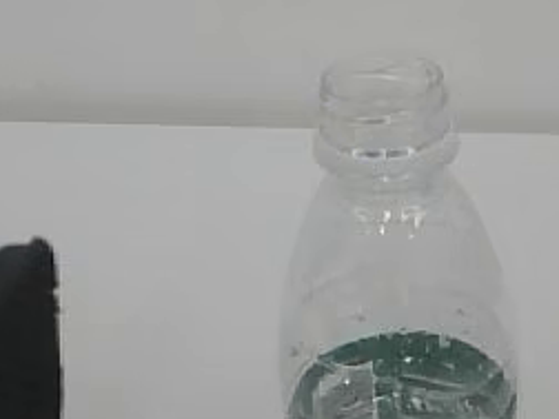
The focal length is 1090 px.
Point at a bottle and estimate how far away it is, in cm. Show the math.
Position in the image: (398, 342)
Endpoints: (279, 345), (510, 339)
Size in pixels = √((510 − 279)² + (345 − 339)²) = 231 px
True size ≈ 5.5 cm
Distance from the camera = focal length × true size ÷ size in pixels = 1090 × 5.5 ÷ 231 = 26.0 cm
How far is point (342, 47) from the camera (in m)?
0.572
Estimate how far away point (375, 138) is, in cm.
23.6
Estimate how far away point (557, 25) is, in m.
0.550
